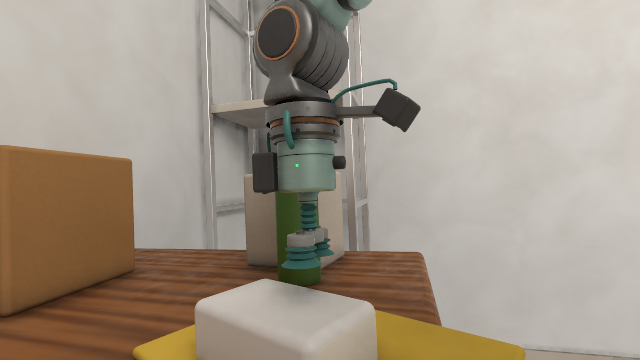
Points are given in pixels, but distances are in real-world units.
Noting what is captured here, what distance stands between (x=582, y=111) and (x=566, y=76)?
0.646ft

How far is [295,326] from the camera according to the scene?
7.76 inches

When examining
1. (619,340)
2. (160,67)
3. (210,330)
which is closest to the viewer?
(210,330)

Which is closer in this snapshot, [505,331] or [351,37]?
[505,331]

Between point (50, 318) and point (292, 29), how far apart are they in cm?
44.8

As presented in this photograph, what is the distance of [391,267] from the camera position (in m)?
0.551

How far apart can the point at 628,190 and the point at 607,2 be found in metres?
0.945

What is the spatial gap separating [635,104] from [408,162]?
1103 millimetres

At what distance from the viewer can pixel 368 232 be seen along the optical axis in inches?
67.10

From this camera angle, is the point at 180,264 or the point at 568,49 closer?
the point at 180,264

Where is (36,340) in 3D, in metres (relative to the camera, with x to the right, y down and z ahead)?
(-0.298, 0.168, 0.325)

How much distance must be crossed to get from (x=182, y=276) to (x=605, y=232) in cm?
194.3

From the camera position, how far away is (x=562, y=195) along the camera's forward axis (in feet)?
5.228

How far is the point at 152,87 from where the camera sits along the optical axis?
3.911 feet

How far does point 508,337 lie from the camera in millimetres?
1650

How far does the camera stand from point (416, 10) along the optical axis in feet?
5.886

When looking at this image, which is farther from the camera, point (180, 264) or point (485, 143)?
point (485, 143)

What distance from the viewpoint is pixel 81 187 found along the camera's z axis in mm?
494

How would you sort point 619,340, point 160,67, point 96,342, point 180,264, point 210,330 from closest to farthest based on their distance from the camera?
point 210,330
point 96,342
point 180,264
point 160,67
point 619,340

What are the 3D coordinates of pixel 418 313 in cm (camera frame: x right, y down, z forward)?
(11.2, 15.1, 35.2)

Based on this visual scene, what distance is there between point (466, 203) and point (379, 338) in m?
1.621

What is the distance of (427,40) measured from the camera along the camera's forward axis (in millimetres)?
1776

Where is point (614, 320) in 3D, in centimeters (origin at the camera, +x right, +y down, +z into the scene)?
(145.4, 69.4, 153.0)
